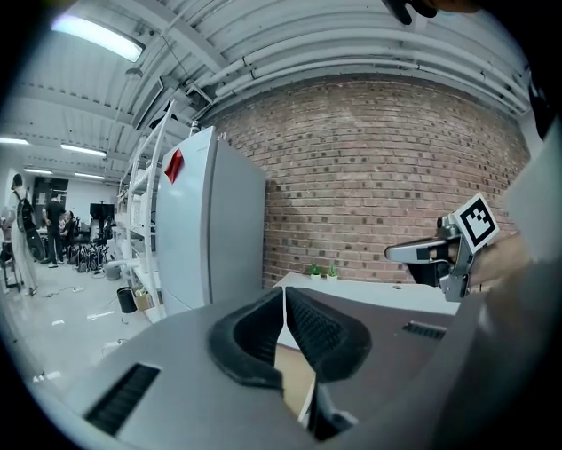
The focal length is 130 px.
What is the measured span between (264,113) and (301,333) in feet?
4.969

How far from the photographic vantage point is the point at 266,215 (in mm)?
1035

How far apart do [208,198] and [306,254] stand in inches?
27.87

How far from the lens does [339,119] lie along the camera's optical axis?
805mm

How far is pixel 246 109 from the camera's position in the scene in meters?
1.134

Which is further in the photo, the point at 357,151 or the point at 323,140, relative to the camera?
the point at 323,140

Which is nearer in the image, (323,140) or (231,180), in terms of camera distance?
(231,180)

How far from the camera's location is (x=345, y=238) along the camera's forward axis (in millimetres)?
818

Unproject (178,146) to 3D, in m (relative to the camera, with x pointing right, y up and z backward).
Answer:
(-0.554, 0.421, -0.552)

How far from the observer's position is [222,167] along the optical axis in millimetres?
558

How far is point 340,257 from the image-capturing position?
2.722 ft

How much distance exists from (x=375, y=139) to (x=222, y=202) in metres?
1.056

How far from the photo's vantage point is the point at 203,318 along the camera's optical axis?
5.8 cm

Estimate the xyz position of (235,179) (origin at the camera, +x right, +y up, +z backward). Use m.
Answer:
(-0.235, 0.235, -0.654)

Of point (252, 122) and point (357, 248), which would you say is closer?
point (357, 248)

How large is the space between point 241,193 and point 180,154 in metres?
0.374

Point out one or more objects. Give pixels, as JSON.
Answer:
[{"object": "drawer", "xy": [294, 381]}]

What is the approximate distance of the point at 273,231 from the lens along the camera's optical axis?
1015mm
